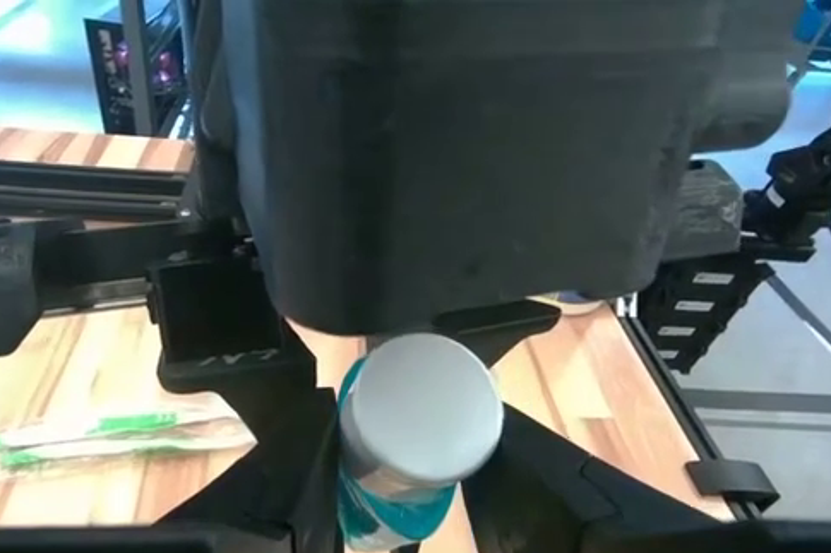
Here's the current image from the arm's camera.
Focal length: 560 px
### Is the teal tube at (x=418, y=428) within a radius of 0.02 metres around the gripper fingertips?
no

